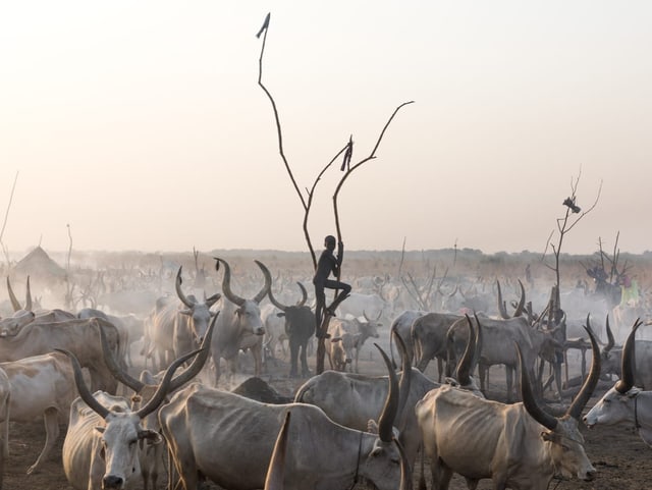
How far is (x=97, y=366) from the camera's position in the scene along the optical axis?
1378cm

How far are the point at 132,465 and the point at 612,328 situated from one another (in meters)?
27.4

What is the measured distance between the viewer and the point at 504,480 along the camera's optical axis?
26.8 feet

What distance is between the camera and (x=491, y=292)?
41469 mm

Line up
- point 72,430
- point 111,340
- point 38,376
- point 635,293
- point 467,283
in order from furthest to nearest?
point 467,283 > point 635,293 > point 111,340 > point 38,376 > point 72,430

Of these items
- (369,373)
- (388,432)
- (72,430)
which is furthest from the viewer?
(369,373)

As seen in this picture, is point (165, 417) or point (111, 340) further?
point (111, 340)

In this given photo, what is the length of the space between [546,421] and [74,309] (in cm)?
2748

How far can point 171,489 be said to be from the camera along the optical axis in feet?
27.9

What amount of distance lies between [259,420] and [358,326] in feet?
55.2

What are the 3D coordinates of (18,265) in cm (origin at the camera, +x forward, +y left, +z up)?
(4141, 1451, -96)

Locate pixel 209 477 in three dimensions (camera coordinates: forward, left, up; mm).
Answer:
(7914, 1054, -2098)

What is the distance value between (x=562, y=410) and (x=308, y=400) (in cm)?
363

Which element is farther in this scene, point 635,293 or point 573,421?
point 635,293

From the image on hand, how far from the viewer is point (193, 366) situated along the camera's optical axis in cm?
827

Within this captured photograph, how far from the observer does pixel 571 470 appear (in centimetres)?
753

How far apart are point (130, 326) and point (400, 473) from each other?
19571 mm

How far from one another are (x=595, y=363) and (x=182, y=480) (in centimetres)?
389

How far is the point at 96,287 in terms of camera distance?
45438mm

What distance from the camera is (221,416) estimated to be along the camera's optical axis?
25.8 feet

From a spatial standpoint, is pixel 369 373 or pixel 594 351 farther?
pixel 369 373

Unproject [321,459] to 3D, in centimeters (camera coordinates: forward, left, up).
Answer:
(741, 4, -182)

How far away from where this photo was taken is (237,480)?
25.3 ft
